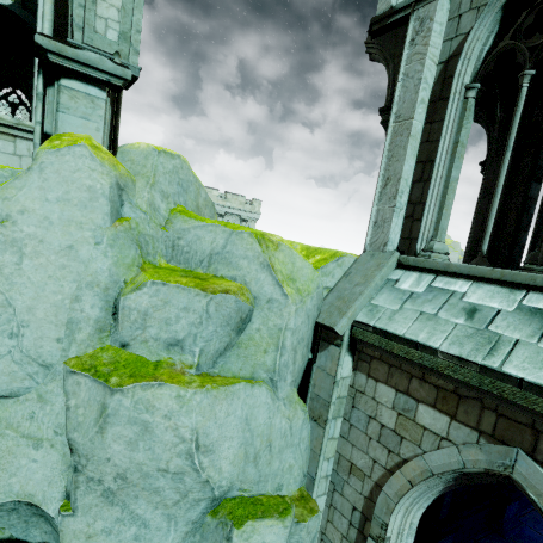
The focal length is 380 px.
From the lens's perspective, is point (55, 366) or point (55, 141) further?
point (55, 141)

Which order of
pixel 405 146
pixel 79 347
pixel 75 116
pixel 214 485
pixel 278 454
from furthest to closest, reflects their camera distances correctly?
pixel 405 146 → pixel 75 116 → pixel 278 454 → pixel 79 347 → pixel 214 485

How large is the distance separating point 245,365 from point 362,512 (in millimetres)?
3383

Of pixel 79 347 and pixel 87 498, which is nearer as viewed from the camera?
pixel 87 498

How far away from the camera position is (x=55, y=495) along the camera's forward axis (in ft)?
16.0

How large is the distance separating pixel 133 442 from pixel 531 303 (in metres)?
5.26

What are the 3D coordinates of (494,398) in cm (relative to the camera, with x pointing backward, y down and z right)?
(-447, 159, 280)

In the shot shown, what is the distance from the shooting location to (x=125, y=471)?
4.50 metres

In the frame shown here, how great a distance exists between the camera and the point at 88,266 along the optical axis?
5.40m

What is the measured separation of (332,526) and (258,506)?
2.90 metres

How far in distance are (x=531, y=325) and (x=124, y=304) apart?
17.2 ft

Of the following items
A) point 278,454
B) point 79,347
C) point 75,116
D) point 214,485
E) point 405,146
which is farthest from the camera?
point 405,146

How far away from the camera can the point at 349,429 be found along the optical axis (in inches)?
257

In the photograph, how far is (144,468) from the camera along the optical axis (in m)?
4.45

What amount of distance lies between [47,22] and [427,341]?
6965 mm

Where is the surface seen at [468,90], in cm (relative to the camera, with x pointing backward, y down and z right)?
(-628, -283, 315)

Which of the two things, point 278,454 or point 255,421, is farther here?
point 278,454

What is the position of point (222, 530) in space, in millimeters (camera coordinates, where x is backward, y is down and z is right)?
(-4512, 3283, -613)

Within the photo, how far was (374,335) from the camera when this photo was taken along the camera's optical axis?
6077 millimetres

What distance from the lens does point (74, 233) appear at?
5420 mm

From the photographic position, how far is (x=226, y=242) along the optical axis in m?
6.03

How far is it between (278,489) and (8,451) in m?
3.79

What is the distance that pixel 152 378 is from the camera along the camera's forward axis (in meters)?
4.57
